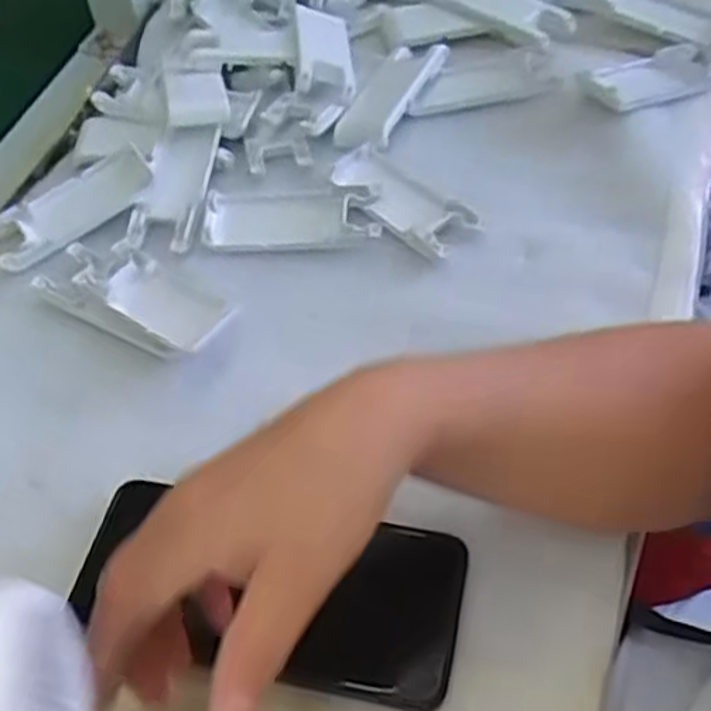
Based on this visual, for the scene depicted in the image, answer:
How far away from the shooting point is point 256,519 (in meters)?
0.290

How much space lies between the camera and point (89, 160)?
0.563 meters

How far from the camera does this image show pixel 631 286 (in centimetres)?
49.3

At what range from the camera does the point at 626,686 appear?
1.590 ft

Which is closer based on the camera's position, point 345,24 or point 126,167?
point 126,167

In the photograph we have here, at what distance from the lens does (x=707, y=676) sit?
464 mm

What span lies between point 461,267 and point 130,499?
0.712 ft

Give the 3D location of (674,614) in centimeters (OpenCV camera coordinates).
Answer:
(18.3, 14.8, 50.8)

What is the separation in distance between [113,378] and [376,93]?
25.8cm

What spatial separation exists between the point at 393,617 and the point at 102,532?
0.142 metres

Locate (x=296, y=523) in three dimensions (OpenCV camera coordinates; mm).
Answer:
(-20, 56, 294)

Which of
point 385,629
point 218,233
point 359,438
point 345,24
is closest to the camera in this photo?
point 359,438

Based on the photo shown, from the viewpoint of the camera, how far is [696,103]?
0.567 m

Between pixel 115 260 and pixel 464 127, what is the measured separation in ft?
0.762

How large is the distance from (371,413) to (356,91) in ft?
1.122

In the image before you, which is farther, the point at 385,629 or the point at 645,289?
the point at 645,289

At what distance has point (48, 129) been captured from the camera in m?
0.651

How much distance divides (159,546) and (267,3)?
47.6 centimetres

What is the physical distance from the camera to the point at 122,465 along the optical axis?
0.436m

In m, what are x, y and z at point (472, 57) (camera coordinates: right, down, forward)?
(0.078, -0.198, 0.603)

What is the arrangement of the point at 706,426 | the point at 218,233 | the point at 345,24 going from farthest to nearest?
the point at 345,24, the point at 218,233, the point at 706,426

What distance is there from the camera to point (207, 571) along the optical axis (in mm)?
293
